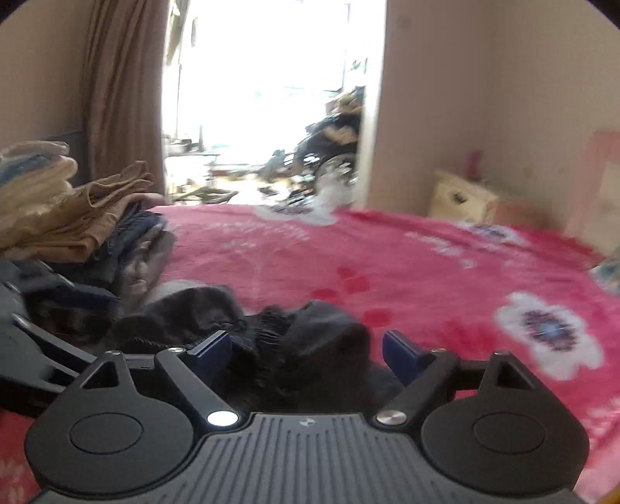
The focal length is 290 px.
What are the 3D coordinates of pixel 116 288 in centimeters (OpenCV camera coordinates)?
(-21.7, 3.0, 28.4)

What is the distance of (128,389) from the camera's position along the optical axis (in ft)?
0.197

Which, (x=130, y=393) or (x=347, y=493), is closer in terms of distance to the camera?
(x=347, y=493)

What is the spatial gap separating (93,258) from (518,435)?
377 mm

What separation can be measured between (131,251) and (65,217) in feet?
0.333

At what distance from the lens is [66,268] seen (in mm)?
268

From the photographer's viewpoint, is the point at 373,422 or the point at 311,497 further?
the point at 373,422

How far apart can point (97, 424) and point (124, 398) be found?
12 mm

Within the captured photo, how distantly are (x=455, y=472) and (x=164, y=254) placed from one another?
40.6 centimetres

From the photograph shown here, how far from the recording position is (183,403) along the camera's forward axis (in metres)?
0.063

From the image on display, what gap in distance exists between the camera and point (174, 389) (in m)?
0.068

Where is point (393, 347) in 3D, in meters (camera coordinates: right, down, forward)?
(0.035, 0.035, 0.114)

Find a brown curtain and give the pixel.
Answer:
(120, 89)

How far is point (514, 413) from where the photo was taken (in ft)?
0.163

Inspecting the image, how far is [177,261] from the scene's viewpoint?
41.1 centimetres

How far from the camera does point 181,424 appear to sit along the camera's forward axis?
52 millimetres

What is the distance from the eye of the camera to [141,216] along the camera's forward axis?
0.341 meters
